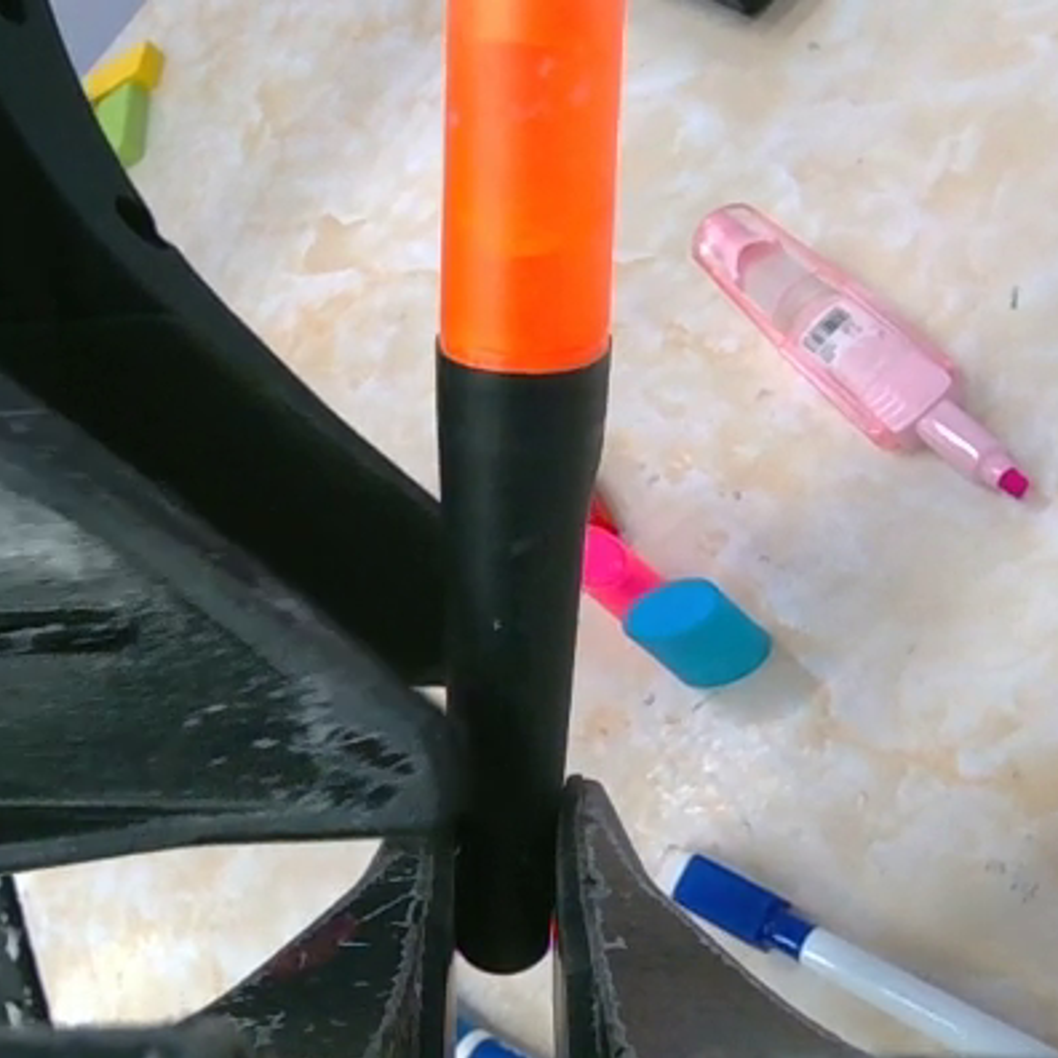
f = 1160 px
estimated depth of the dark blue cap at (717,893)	26 cm
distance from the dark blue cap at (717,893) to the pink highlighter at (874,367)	14 cm
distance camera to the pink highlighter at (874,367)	29 cm
